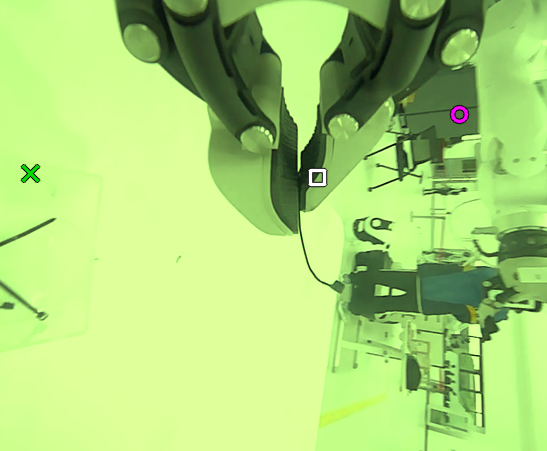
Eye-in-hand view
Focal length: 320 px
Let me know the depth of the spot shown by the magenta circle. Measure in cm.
approx. 414.5 centimeters

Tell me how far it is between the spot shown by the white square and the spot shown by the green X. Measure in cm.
approx. 18.2 centimeters

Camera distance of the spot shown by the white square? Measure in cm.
approx. 10.7 centimeters

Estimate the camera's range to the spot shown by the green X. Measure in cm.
approx. 19.9 centimeters

